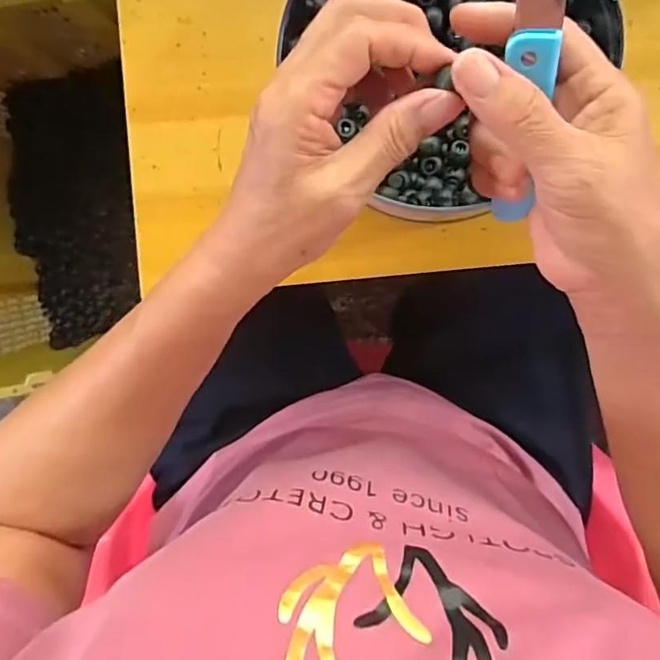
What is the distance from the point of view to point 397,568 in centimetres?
24.6

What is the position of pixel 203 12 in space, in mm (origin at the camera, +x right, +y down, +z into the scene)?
(-86, -223, 357)

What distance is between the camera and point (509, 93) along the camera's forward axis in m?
0.20

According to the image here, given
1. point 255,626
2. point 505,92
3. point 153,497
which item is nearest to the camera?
point 505,92

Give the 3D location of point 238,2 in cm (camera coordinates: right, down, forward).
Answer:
(-6.2, -23.1, 35.5)

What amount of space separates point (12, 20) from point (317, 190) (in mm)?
685

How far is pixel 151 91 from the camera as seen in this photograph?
36.5cm

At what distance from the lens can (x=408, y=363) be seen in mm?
582

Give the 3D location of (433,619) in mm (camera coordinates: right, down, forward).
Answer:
(41, 103, 228)

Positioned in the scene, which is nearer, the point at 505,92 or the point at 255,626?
the point at 505,92

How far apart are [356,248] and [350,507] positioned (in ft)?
0.56

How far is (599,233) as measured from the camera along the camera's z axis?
207 mm

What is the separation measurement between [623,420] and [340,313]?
649mm

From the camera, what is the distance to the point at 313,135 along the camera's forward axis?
0.705ft

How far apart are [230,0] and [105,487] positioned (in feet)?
1.03

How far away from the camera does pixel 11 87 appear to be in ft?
2.61

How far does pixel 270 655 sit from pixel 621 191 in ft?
0.68

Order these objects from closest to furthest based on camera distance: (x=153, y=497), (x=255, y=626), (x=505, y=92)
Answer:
1. (x=505, y=92)
2. (x=255, y=626)
3. (x=153, y=497)

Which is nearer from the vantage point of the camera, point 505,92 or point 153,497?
point 505,92

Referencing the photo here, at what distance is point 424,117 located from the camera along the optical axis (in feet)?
0.71

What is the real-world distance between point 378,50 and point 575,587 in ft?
0.75

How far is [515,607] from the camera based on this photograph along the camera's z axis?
22.9 cm
